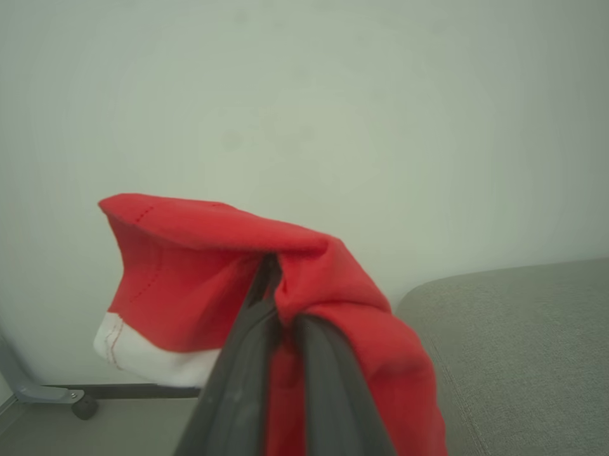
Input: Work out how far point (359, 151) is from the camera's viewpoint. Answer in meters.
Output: 0.536 meters.
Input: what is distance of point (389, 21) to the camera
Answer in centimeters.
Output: 46.3 centimeters.
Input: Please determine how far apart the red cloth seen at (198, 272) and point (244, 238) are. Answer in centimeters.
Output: 2.3 centimeters.
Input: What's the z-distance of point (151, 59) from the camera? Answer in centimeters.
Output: 50.9 centimeters.
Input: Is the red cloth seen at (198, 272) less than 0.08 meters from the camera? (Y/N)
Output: N.
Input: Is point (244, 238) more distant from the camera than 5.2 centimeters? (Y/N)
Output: Y.
